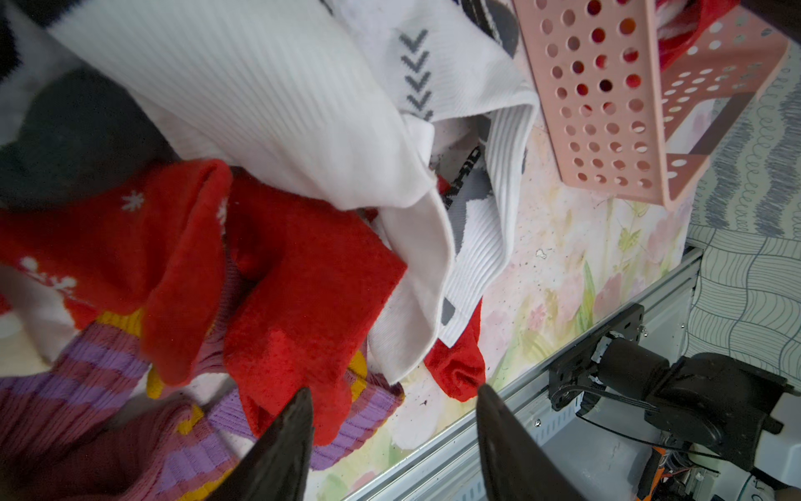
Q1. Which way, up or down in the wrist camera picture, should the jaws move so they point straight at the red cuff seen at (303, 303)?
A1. up

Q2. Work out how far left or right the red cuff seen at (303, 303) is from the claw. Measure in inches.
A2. left: 1.5 inches

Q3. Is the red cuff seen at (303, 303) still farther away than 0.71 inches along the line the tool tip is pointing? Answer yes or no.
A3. yes

